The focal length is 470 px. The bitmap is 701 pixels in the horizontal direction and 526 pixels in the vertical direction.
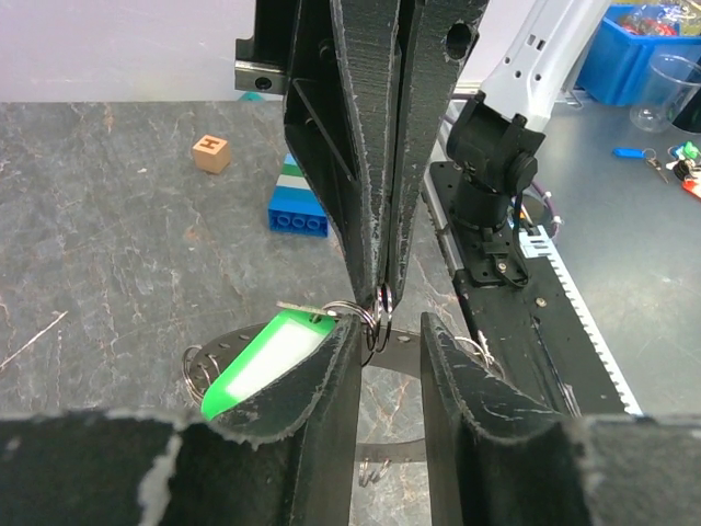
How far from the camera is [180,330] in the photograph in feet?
1.456

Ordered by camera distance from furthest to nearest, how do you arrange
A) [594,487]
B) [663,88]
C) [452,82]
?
[663,88]
[452,82]
[594,487]

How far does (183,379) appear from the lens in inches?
16.29

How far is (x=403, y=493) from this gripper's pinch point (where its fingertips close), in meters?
0.265

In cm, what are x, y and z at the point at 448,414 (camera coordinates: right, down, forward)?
(1.6, 2.5, 7.8)

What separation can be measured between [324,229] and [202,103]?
29.9 centimetres

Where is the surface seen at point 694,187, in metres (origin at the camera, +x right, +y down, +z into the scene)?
(0.477, -0.104, 0.611)

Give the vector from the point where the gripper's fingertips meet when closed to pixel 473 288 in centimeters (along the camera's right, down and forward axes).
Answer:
(11.7, 0.8, 33.9)

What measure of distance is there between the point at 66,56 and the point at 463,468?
774 millimetres

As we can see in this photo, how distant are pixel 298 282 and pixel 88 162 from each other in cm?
30.5

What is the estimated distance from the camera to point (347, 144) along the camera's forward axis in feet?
0.494

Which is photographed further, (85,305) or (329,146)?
(85,305)

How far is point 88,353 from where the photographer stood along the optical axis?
425 millimetres

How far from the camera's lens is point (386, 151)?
0.435 ft

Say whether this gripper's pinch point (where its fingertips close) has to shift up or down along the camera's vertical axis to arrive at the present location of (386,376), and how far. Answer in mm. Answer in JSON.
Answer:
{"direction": "down", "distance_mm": 82}

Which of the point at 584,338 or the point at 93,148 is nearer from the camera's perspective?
the point at 584,338

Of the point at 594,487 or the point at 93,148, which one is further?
the point at 93,148

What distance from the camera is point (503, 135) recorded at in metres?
0.430

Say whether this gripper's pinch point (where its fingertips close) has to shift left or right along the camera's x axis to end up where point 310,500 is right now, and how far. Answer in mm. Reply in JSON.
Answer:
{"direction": "left", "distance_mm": 18}

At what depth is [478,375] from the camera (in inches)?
3.67

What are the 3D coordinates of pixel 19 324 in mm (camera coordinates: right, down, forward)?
(-289, 54, 440)

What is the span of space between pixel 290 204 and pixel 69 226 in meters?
0.228

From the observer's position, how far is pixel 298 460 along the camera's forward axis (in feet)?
0.187

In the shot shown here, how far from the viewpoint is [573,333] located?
455 mm

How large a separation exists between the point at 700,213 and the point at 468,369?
0.664 m

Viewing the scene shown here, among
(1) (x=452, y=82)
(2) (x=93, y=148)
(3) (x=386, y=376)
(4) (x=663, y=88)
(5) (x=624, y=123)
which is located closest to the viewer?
(1) (x=452, y=82)

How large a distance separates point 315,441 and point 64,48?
753 millimetres
